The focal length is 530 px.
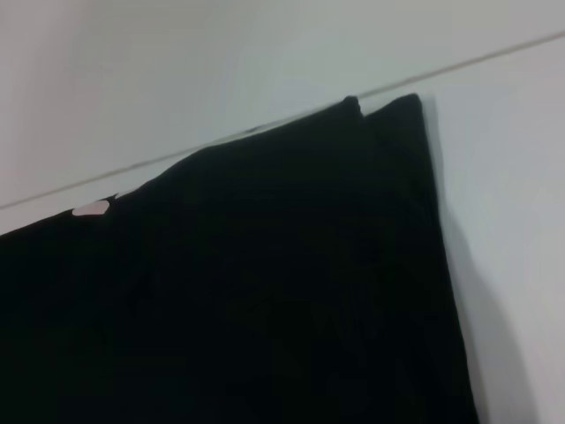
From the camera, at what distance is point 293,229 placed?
0.31 m

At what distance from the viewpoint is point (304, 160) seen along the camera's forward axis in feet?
1.11

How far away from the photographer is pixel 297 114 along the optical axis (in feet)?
1.23

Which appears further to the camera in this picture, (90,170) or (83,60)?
(83,60)

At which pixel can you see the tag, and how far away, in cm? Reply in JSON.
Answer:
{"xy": [91, 209], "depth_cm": 41.8}

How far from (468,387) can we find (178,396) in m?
0.15

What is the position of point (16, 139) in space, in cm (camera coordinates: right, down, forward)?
(-29.1, -8.1, 57.9)

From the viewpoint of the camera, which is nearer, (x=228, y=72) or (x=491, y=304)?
(x=491, y=304)

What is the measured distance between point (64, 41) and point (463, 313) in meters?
0.61

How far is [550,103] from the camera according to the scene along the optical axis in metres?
0.28

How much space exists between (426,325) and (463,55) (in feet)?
0.57

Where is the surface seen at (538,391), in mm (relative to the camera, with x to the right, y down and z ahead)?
(99, 70, 212)

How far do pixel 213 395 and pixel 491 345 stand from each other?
13.9 cm

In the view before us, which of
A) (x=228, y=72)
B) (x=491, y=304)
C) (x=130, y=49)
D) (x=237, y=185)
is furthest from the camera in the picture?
(x=130, y=49)

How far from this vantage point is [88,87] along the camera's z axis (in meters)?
0.56

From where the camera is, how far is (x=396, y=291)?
259 mm

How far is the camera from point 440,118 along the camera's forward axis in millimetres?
311

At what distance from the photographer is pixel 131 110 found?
492 millimetres
